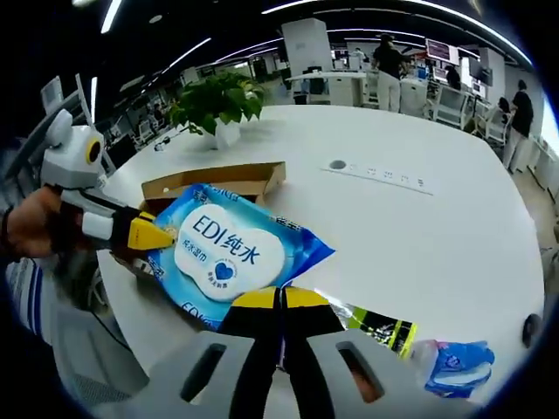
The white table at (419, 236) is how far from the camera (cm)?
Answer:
Approximately 24.7 centimeters.
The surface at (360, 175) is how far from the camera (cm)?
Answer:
Approximately 39.1 centimeters.
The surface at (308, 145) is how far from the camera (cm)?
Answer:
Approximately 53.8 centimeters.
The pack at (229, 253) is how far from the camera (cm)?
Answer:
Approximately 14.7 centimeters.
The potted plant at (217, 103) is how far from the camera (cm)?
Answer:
Approximately 51.5 centimeters.
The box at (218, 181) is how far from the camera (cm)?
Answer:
Approximately 44.3 centimeters.
